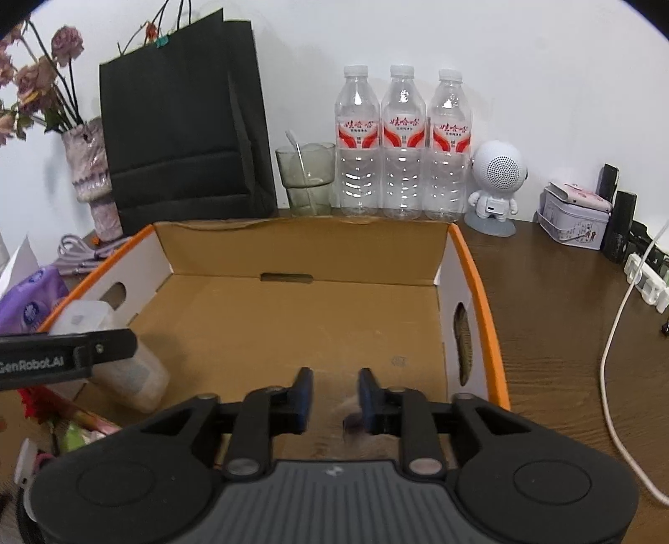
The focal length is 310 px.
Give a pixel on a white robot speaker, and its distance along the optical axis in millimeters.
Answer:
(498, 184), 363 millimeters

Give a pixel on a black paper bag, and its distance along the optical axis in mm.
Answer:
[184, 138], 343 mm

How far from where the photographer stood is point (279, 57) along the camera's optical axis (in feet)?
1.160

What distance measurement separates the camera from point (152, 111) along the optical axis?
1.052 feet

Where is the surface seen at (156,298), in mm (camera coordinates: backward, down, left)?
(-316, -3, 208)

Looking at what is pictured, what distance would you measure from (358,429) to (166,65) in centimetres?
48.1

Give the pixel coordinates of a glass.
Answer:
(310, 177)

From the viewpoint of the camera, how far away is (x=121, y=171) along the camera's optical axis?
0.373 m

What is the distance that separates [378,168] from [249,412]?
40.0 centimetres

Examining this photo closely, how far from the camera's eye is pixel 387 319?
0.272 metres

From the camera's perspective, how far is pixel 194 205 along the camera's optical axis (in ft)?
1.320

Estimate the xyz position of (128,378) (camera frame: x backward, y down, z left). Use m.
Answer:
(-0.171, 0.052, 0.140)

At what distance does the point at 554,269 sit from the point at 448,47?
0.340 metres

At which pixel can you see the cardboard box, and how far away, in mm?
(477, 293), 180 mm

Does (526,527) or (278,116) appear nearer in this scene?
(526,527)

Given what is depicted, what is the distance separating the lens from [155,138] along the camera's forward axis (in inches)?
13.56

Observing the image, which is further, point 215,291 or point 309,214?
point 309,214

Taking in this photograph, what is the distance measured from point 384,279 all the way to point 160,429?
265 mm

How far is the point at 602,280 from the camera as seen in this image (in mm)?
305

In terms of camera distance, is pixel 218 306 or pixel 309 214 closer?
pixel 218 306

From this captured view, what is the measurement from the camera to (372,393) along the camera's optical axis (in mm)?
104
